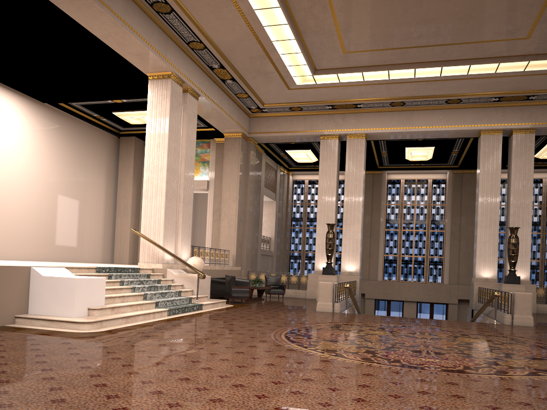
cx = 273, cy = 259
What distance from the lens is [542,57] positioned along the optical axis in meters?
13.2

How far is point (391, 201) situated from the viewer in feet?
81.0

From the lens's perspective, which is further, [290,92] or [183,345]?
[290,92]

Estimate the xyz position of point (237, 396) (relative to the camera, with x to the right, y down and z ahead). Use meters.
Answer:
(-0.31, 1.20, 4.12)

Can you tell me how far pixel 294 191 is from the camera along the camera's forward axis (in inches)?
1028

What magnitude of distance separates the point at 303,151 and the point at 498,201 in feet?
28.0

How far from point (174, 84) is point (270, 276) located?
24.8 ft

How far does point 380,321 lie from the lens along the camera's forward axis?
429 inches

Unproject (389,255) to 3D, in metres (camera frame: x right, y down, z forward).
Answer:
(6.07, -0.19, 24.60)

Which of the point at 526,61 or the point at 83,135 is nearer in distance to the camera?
the point at 526,61

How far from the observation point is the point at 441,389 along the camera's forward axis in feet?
15.4

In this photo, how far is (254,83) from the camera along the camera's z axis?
15838 millimetres

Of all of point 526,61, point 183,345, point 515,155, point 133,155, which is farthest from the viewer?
point 133,155

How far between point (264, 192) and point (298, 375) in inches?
685

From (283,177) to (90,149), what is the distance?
32.8ft

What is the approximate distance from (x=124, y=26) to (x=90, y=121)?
27.3ft

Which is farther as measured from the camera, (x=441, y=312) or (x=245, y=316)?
(x=441, y=312)

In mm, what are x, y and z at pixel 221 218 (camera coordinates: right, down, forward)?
(-2034, -1615, 18569)

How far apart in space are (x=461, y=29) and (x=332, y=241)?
7.50 metres

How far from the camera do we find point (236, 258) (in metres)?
18.5

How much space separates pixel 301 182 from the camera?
26023 mm

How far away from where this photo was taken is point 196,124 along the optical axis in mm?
14533

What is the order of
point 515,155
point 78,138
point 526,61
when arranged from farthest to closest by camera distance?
point 78,138 > point 515,155 > point 526,61
